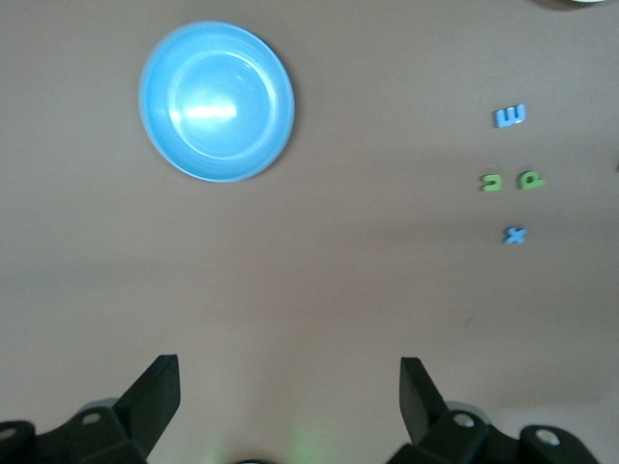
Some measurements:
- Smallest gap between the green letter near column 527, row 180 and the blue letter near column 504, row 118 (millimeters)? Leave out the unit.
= 71
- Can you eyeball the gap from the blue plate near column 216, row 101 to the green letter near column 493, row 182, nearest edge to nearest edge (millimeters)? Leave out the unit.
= 280
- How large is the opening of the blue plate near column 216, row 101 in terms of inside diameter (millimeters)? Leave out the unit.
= 189
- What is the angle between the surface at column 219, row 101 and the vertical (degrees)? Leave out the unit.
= 89
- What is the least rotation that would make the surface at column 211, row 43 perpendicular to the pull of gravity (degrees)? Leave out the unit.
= 21
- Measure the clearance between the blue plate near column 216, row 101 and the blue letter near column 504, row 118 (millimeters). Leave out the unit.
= 277
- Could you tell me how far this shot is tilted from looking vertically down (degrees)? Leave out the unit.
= 15
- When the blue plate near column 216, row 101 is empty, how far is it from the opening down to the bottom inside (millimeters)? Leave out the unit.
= 19
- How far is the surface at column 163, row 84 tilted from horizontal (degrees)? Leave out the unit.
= 25
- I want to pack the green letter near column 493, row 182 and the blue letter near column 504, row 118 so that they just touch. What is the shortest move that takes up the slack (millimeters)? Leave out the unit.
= 67
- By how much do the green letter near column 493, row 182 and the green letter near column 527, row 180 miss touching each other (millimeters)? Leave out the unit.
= 26
